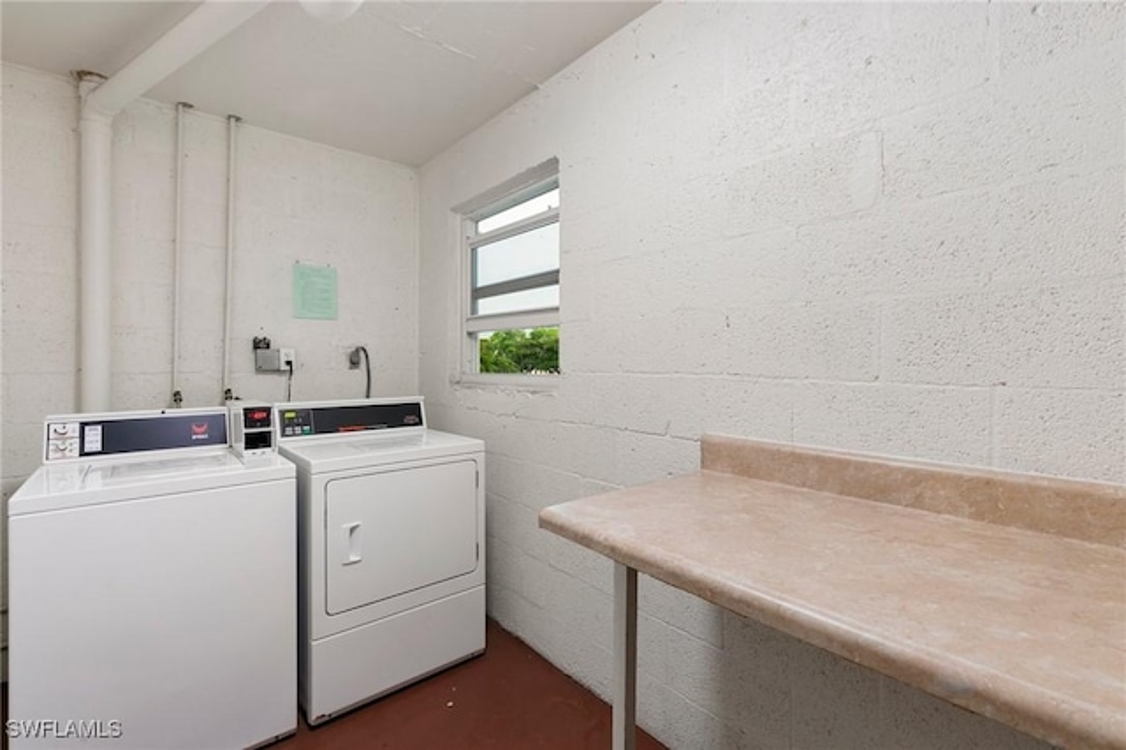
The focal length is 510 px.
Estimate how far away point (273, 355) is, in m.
2.533
